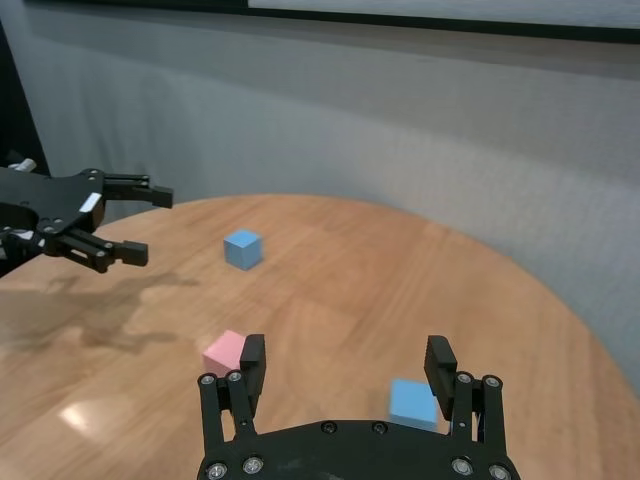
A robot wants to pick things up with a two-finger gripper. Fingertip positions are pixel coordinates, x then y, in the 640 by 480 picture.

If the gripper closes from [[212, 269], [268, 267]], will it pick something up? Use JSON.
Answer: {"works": false, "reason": "slips"}

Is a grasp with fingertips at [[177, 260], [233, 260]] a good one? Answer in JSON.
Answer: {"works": false, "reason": "finger_hits_object"}

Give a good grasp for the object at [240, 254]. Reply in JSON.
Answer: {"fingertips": [[217, 255], [270, 256]]}

